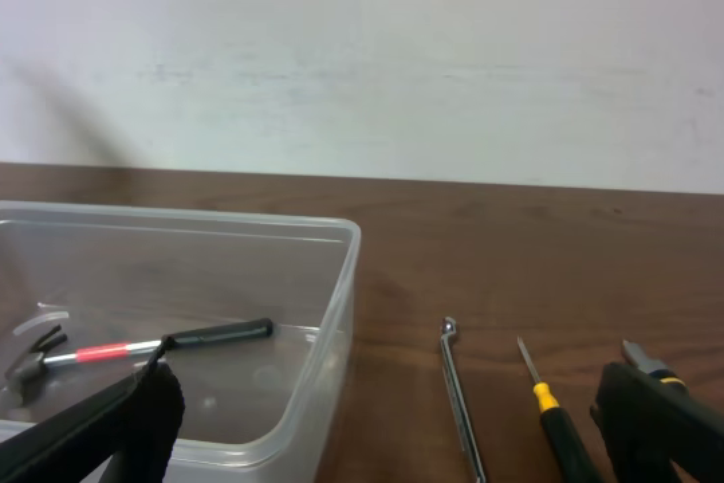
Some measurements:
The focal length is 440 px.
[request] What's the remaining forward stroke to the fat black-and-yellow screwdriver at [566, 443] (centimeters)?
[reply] 11.1cm or so.
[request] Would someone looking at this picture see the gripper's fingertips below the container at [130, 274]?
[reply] Yes.
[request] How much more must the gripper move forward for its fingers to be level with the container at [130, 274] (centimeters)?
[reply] I'd say 23.6cm.
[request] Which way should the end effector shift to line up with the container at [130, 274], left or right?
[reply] Left, I think.
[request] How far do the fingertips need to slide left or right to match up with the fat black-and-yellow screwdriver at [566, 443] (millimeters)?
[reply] Around 106mm to the right.
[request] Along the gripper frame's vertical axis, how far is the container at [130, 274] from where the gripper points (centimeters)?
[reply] The gripper should go 10.1cm down.
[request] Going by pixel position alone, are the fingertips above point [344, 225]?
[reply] No.
